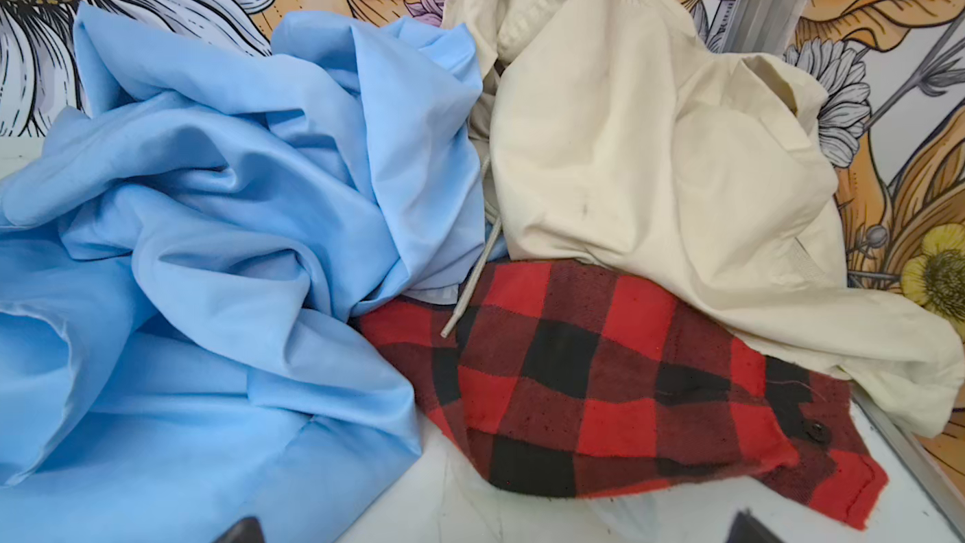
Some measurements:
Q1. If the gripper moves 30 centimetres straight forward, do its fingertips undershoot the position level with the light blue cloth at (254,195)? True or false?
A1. False.

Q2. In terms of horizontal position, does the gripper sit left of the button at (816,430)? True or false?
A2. True.

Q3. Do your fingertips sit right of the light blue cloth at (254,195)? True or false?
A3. True.

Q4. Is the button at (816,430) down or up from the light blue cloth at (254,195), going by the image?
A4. Down.

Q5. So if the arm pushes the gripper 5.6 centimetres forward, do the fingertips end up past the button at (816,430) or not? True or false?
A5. False.

